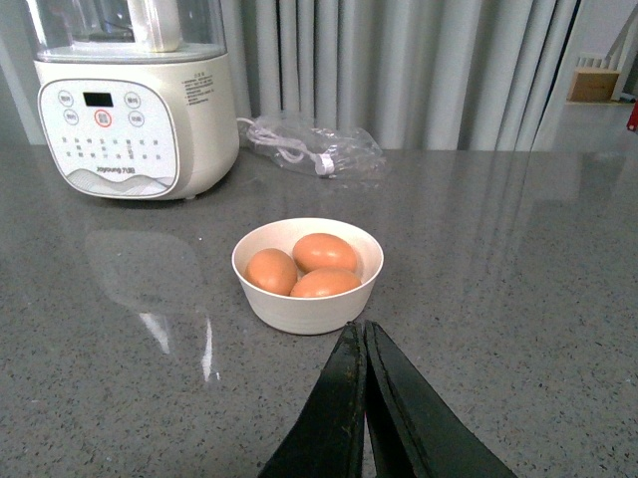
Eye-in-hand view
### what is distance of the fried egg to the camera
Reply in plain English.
I can't spot any fried egg.

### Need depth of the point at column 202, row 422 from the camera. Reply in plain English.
The estimated depth of the point at column 202, row 422 from the camera is 24 cm.

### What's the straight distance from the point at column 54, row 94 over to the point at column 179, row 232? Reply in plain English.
The straight-line distance between the point at column 54, row 94 and the point at column 179, row 232 is 19 cm.

